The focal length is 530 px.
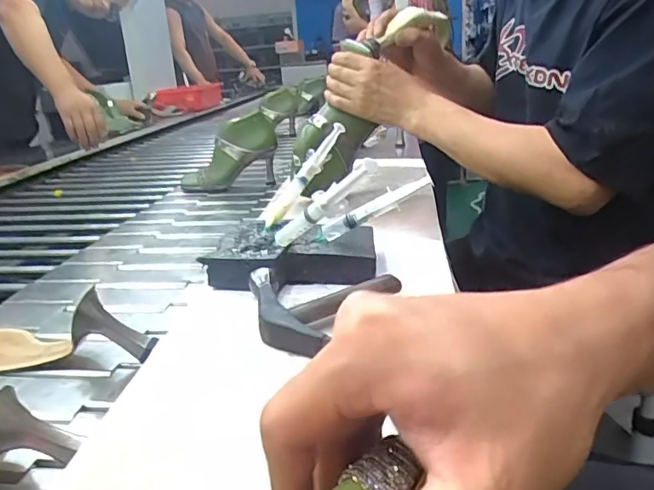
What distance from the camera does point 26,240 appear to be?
3.055 feet

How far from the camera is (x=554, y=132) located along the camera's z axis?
0.643m

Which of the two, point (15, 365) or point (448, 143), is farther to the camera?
point (448, 143)

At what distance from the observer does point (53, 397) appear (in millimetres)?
467

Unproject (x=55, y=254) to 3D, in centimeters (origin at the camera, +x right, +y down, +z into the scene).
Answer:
(-42.8, 1.5, 83.7)

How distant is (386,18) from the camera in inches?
30.03

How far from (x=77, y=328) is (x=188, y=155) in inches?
60.16

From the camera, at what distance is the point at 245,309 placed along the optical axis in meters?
0.503

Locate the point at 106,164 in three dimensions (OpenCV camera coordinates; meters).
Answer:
(-0.659, -0.241, 1.586)

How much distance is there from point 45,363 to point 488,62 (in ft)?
2.659

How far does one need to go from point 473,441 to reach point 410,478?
3.7 centimetres

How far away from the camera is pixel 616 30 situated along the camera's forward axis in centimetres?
60.1

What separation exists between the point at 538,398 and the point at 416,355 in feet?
0.133

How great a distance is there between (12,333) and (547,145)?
0.644 m

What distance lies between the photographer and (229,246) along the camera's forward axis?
0.549 meters

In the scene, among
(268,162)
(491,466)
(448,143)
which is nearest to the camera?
(491,466)

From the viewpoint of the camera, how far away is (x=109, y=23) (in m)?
1.957

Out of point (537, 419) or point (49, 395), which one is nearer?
point (537, 419)

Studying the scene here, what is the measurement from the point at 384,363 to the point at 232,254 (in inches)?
14.97

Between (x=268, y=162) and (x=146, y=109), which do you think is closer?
(x=268, y=162)

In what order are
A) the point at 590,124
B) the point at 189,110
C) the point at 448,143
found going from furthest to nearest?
the point at 189,110
the point at 448,143
the point at 590,124

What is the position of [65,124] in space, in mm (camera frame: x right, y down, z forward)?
(-637, -294, 1293)

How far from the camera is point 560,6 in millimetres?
695
